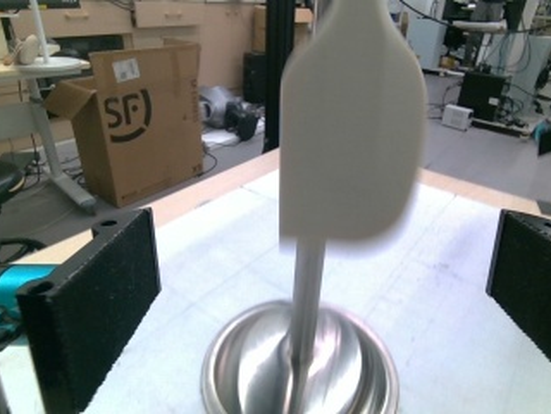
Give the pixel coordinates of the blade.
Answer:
(352, 130)

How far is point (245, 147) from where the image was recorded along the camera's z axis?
2.422 m

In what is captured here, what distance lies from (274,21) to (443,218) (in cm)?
105.6

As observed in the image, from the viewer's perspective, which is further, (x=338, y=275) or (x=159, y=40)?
(x=159, y=40)

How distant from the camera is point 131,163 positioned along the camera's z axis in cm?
169.5

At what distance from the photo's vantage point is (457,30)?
4.472 meters

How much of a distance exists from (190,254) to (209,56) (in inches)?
115.76

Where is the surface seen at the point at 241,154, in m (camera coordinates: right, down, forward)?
(-0.206, -0.325, 2.328)

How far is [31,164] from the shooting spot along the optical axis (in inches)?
79.88

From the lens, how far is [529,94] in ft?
9.481

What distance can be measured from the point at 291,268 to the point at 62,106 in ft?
4.881

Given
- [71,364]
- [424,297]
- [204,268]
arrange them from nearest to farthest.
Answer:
[71,364], [424,297], [204,268]

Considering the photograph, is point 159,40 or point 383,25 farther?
point 159,40

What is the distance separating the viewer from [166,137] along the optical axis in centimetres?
179.5

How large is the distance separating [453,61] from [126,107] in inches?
169.52

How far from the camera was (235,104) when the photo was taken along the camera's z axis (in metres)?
2.555

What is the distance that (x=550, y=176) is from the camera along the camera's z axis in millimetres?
2166

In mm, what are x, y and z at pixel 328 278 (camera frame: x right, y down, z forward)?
(54, 74, 383)
